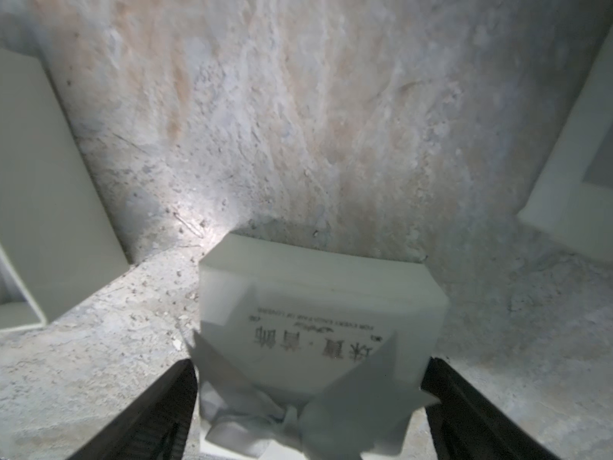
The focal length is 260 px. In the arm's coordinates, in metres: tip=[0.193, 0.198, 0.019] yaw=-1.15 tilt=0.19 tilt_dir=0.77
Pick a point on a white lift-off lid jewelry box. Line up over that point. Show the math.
White lift-off lid jewelry box: pixel (300, 310)
Going straight down, the gripper lands at: (305, 374)
Error right in the image ≈ -0.001 m
Error up in the image ≈ 0.032 m
Image right, in the arm's axes = (cos(yaw), sin(yaw)) = (cos(-1.15), sin(-1.15)) = (0.408, -0.913)
Image up, in the arm's axes = (-sin(yaw), cos(yaw)) = (0.913, 0.408)
Move = error right × image right + error up × image up = -0.001 × (0.408, -0.913) + 0.032 × (0.913, 0.408) = (0.029, 0.014) m
Goal = tip + move = (0.193, 0.198) + (0.029, 0.014) = (0.222, 0.212) m
Distance to move = √(0.029² + 0.014²) = 0.032 m
Lined up before moving (within 0.02 m)? 0.032 ≥ 0.02, so no
